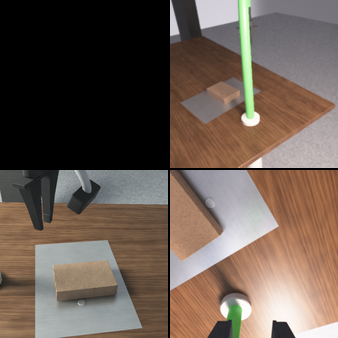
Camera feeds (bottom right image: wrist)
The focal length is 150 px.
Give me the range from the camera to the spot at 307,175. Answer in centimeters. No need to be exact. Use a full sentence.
Along the camera's viewing axis, the spot at 307,175 is 31 cm out.
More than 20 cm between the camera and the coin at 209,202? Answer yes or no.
yes
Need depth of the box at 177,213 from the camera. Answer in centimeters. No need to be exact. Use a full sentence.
The distance between the lens and the box at 177,213 is 31 cm.
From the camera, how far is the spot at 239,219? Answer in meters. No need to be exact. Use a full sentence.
The camera is separated from the spot at 239,219 by 0.35 m.
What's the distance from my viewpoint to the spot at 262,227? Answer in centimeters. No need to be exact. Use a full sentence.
Looking through the camera, the spot at 262,227 is about 36 cm away.
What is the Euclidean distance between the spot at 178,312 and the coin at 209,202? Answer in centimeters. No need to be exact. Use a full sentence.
The straight-line distance between the spot at 178,312 and the coin at 209,202 is 35 cm.
